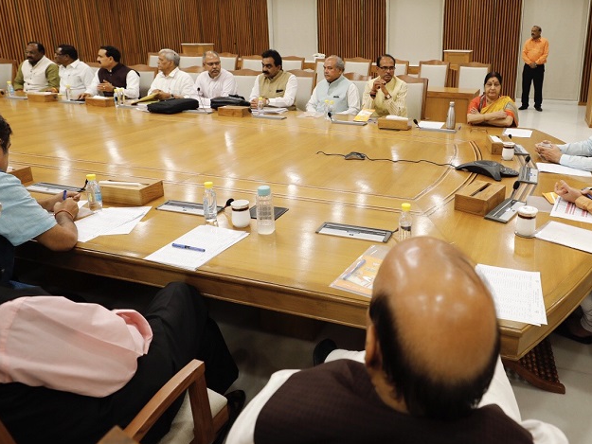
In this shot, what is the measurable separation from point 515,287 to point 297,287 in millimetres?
676

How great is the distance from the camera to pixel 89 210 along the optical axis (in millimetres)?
2302

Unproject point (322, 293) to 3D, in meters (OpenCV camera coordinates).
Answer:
(0.08, 0.22, 1.55)

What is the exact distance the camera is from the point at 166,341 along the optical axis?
149cm

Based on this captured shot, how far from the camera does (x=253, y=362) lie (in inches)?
90.9

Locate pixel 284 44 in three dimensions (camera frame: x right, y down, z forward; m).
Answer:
(-0.23, -4.00, 11.63)

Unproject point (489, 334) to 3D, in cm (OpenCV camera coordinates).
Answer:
(25, 15, 64)

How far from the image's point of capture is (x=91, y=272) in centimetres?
199

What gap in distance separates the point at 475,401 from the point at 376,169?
7.43 ft

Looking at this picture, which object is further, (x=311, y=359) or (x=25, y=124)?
(x=25, y=124)

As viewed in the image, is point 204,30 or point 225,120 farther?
point 204,30

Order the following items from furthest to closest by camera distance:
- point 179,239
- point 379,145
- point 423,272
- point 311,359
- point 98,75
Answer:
point 98,75 > point 379,145 > point 311,359 > point 179,239 > point 423,272

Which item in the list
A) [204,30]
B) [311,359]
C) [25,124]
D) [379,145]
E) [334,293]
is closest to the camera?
[334,293]

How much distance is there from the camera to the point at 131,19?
1167 centimetres

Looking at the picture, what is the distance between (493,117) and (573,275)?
263cm

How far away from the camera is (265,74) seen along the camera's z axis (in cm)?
547

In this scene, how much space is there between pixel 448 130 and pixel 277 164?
153 cm

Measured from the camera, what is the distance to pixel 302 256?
1801mm

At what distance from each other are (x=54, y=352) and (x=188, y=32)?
12.3 m

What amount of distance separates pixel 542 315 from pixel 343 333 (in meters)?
1.28

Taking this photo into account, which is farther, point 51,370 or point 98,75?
point 98,75

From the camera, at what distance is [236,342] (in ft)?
8.10

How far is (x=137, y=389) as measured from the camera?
4.26 feet
